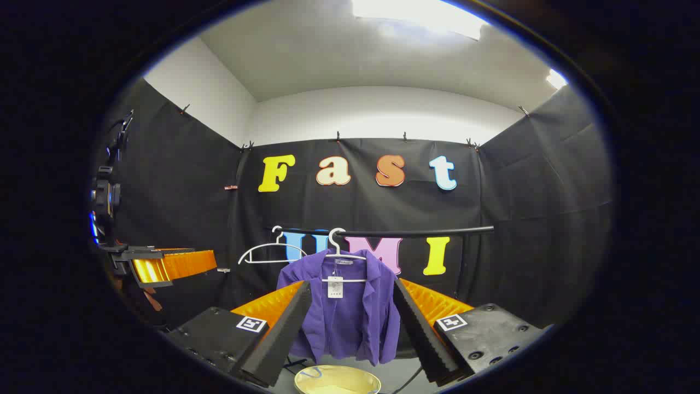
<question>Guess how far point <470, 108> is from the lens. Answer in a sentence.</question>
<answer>Along the camera's viewing axis, point <470, 108> is 1.662 m out.</answer>
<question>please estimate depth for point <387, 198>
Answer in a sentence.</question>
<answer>Looking through the camera, point <387, 198> is about 1.060 m away.</answer>
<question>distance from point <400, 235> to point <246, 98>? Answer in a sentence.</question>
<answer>The vector from point <400, 235> to point <246, 98> has a length of 2.580 m.</answer>
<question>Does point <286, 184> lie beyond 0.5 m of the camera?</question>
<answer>yes</answer>
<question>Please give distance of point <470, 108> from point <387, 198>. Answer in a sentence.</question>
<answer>Measured point to point, point <470, 108> and point <387, 198> are 2.112 m apart.</answer>
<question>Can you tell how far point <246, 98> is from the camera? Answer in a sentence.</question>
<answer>The range from the camera to point <246, 98> is 1.650 m.</answer>
